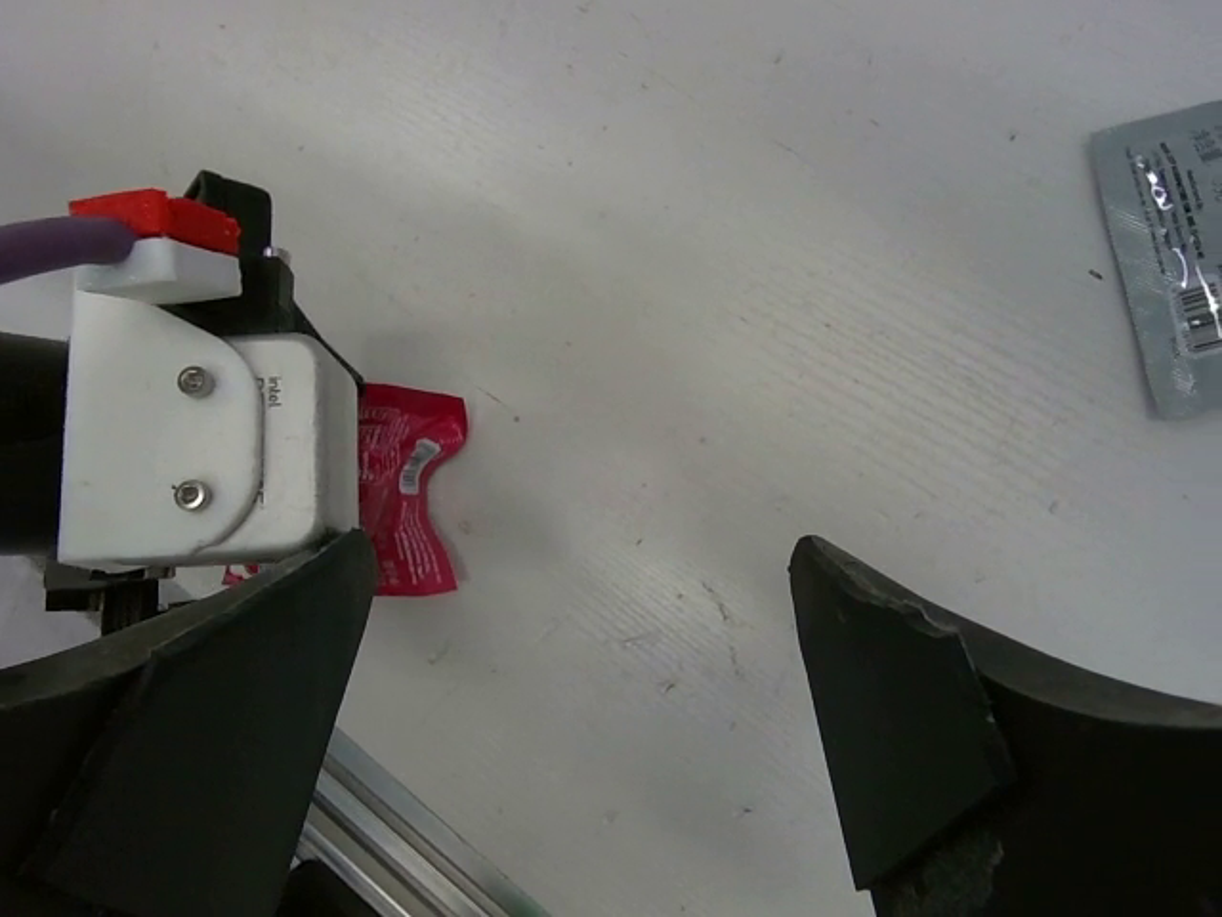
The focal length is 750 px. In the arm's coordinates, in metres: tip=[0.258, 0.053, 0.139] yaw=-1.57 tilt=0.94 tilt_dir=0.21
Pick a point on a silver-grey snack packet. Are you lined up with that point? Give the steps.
Silver-grey snack packet: pixel (1159, 163)
Going straight down, the gripper lands at: (691, 523)
Gap right in the picture: about 0.145 m
Gap up in the picture: about 0.112 m
Picture right, in the arm's axes = (cos(yaw), sin(yaw)) = (cos(-1.57), sin(-1.57)) = (0.001, -1.000)
Picture up, in the arm's axes = (-sin(yaw), cos(yaw)) = (1.000, 0.001)
Move = gap right * picture right + gap up * picture up = 0.145 * (0.001, -1.000) + 0.112 * (1.000, 0.001) = (0.112, -0.145) m
Goal = tip + move = (0.258, 0.053) + (0.112, -0.145) = (0.370, -0.092) m
Length of the move = sqrt(0.112^2 + (-0.145)^2) = 0.183 m
Lined up (within 0.02 m)? 0.183 >= 0.02, so no
